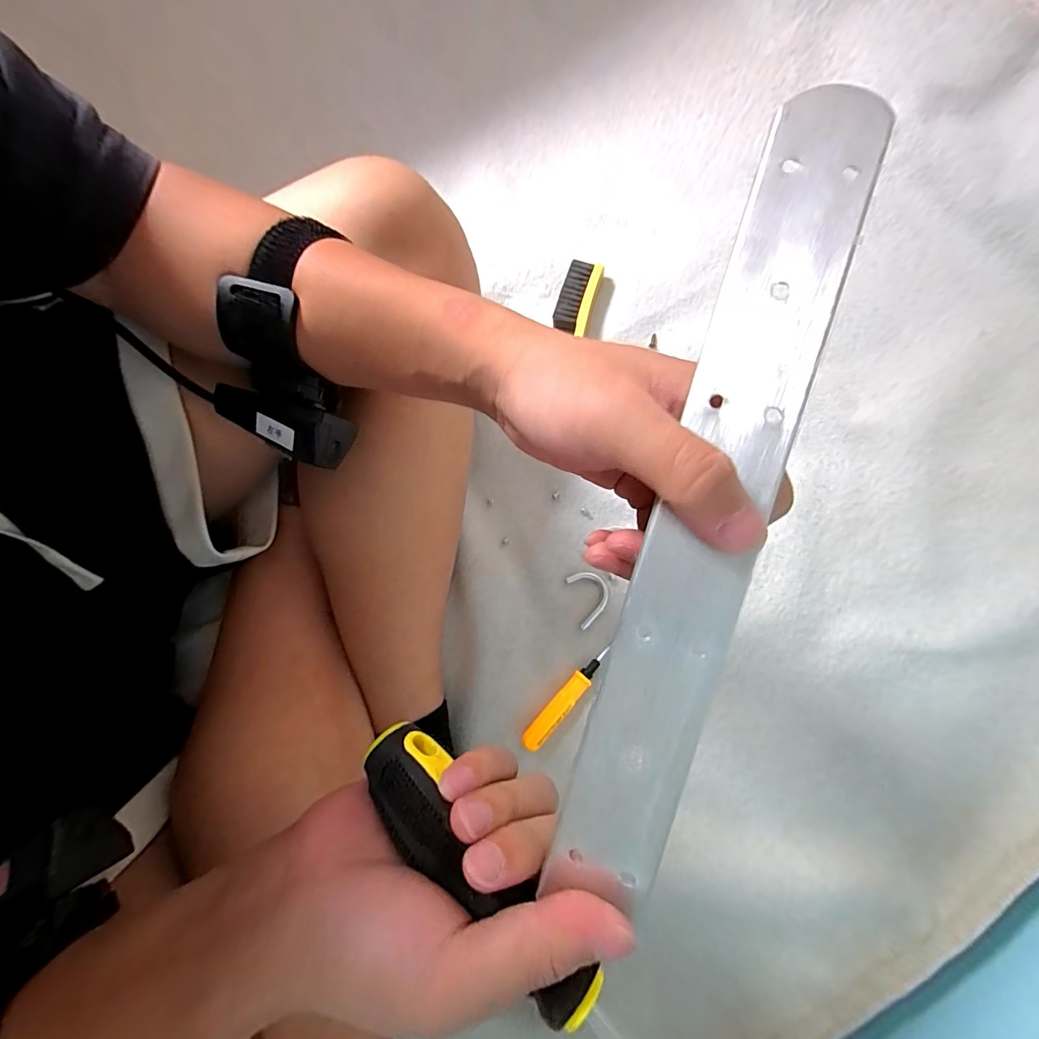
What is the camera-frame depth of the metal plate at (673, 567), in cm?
14.0
